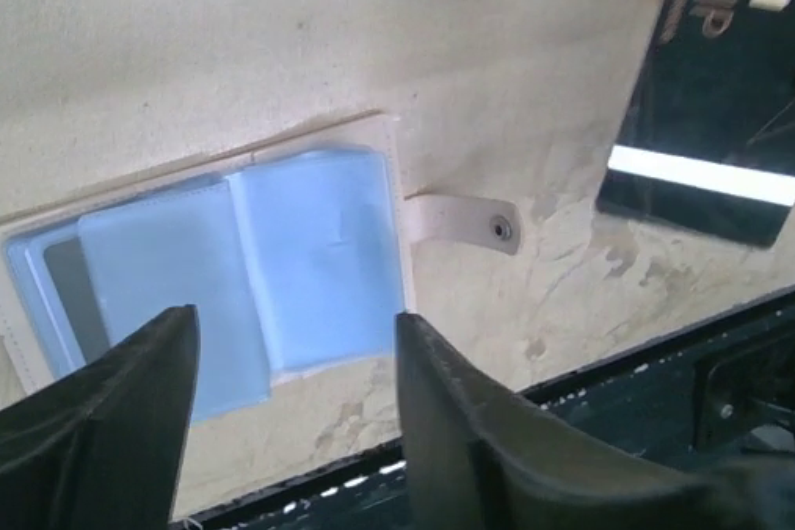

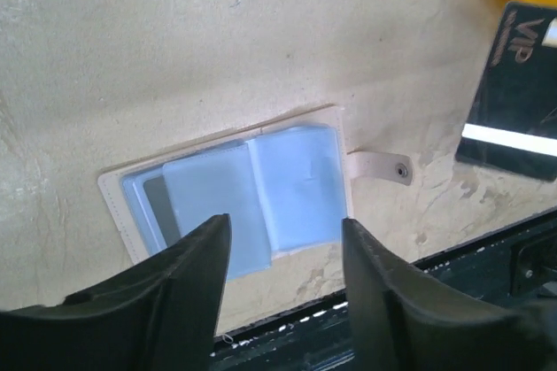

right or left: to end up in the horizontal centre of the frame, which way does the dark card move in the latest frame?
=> Left.
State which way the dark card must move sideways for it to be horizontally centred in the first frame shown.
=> Left.
